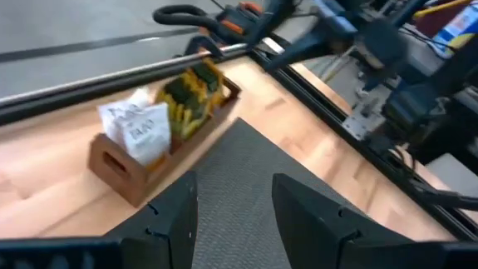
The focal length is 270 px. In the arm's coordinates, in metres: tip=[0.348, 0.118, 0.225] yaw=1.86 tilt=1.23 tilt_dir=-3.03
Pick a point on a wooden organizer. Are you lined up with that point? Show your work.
Wooden organizer: pixel (120, 171)
Going straight down, the gripper lands: below the image
Offset right in the image ≈ -0.041 m
Offset up in the image ≈ 0.124 m
Image right, in the arm's axes = (cos(yaw), sin(yaw)) = (cos(1.86), sin(1.86)) = (-0.285, 0.958)
Image up, in the arm's axes = (-sin(yaw), cos(yaw)) = (-0.958, -0.285)
Move = offset right × image right + offset up × image up = -0.041 × (-0.285, 0.958) + 0.124 × (-0.958, -0.285) = (-0.107, -0.075) m
Goal = tip + move = (0.348, 0.118) + (-0.107, -0.075) = (0.241, 0.043) m
Distance to move = √((-0.107)² + (-0.075)²) = 0.131 m
Lined up (within 0.02 m)? 0.131 ≥ 0.02, so no
